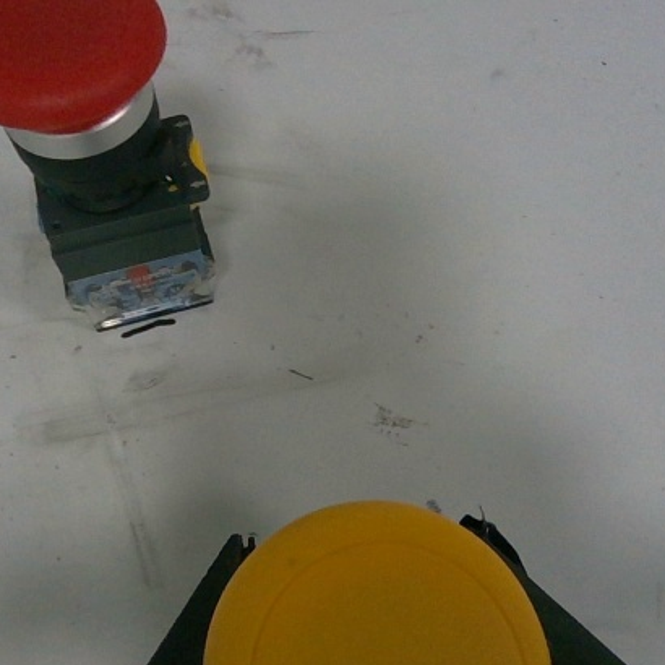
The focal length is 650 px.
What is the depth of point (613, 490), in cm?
15.0
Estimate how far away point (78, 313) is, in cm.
17.1
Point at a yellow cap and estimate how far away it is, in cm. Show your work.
Location: (375, 649)
Endpoints: (208, 640), (544, 640)
Apparent size = 544 − 208 = 336 px
Actual size ≈ 3.7 cm
Distance = focal length × actual size ÷ apparent size = 650 × 3.7 ÷ 336 = 7.2 cm
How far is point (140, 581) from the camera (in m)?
0.145
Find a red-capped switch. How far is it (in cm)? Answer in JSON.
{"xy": [57, 72], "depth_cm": 10.4}
